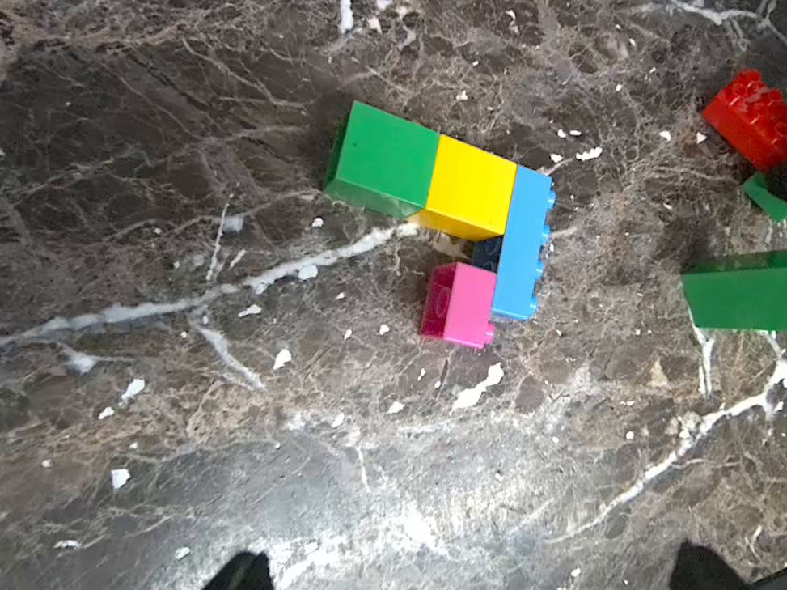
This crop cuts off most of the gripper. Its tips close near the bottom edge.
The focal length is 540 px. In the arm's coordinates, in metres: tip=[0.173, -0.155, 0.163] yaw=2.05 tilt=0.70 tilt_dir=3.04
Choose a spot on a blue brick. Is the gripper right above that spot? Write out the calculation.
Blue brick: at (524, 243)
Where the gripper would land: (313, 424)
Error right in the image ~ 0.086 m
Error up in the image ~ 0.074 m
Image right, in the arm's axes = (cos(yaw), sin(yaw)) = (cos(2.05), sin(2.05)) = (-0.461, 0.887)
Image up, in the arm's axes = (-sin(yaw), cos(yaw)) = (-0.887, -0.461)
Move = error right * image right + error up * image up = 0.086 * (-0.461, 0.887) + 0.074 * (-0.887, -0.461) = (-0.105, 0.042) m
Target = tip + move = (0.173, -0.155) + (-0.105, 0.042) = (0.068, -0.113) m
Length of the move = sqrt((-0.105)**2 + 0.042**2) = 0.113 m
Lined up (within 0.02 m)? 0.113 >= 0.02, so no
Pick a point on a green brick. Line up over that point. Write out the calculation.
Green brick: at (382, 158)
Where the gripper would land: (313, 424)
Error right in the image ~ 0.019 m
Error up in the image ~ 0.103 m
Image right, in the arm's axes = (cos(yaw), sin(yaw)) = (cos(2.05), sin(2.05)) = (-0.461, 0.887)
Image up, in the arm's axes = (-sin(yaw), cos(yaw)) = (-0.887, -0.461)
Move = error right * image right + error up * image up = 0.019 * (-0.461, 0.887) + 0.103 * (-0.887, -0.461) = (-0.100, -0.031) m
Target = tip + move = (0.173, -0.155) + (-0.100, -0.031) = (0.073, -0.186) m
Length of the move = sqrt((-0.100)**2 + (-0.031)**2) = 0.105 m
Lined up to begin with (within 0.02 m)? 0.105 >= 0.02, so no
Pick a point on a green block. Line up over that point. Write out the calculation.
Green block: at (771, 287)
Where the gripper would land: (313, 424)
Error right in the image ~ 0.211 m
Error up in the image ~ 0.056 m
Image right, in the arm's axes = (cos(yaw), sin(yaw)) = (cos(2.05), sin(2.05)) = (-0.461, 0.887)
Image up, in the arm's axes = (-sin(yaw), cos(yaw)) = (-0.887, -0.461)
Move = error right * image right + error up * image up = 0.211 * (-0.461, 0.887) + 0.056 * (-0.887, -0.461) = (-0.147, 0.161) m
Target = tip + move = (0.173, -0.155) + (-0.147, 0.161) = (0.026, 0.006) m
Length of the move = sqrt((-0.147)**2 + 0.161**2) = 0.218 m
Lined up to begin with (within 0.02 m)? 0.218 >= 0.02, so no
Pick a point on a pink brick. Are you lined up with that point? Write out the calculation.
Pink brick: at (463, 303)
Where the gripper would land: (313, 424)
Error right in the image ~ 0.055 m
Error up in the image ~ 0.048 m
Image right, in the arm's axes = (cos(yaw), sin(yaw)) = (cos(2.05), sin(2.05)) = (-0.461, 0.887)
Image up, in the arm's axes = (-sin(yaw), cos(yaw)) = (-0.887, -0.461)
Move = error right * image right + error up * image up = 0.055 * (-0.461, 0.887) + 0.048 * (-0.887, -0.461) = (-0.068, 0.027) m
Target = tip + move = (0.173, -0.155) + (-0.068, 0.027) = (0.105, -0.128) m
Length of the move = sqrt((-0.068)**2 + 0.027**2) = 0.073 m
Lined up (within 0.02 m)? 0.073 >= 0.02, so no
